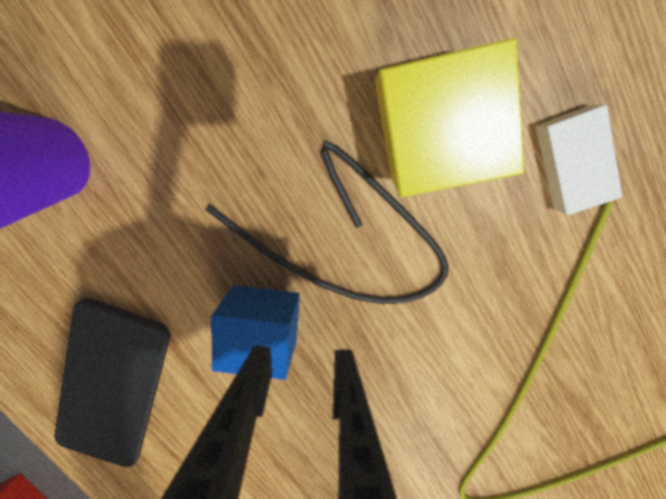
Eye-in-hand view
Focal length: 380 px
Which object, the phone at (109, 381) or the block at (254, 326), has more distance to the camera? Answer in a sentence. -> I think the phone.
need distance the point at (452, 328) to the phone at (109, 381)
Tell me briefly. -> Approximately 25.2 cm.
If I'm looking through this camera, how far away is the point at (452, 328)? Tell me briefly. -> 26.1 cm, roughly.
What distance is the point at (100, 439) from the camera at? Tell me briefly. -> Somewhere near 30.5 cm.
What distance is the point at (354, 95) from the camera at? Tell me briefly. -> 21.7 cm, roughly.
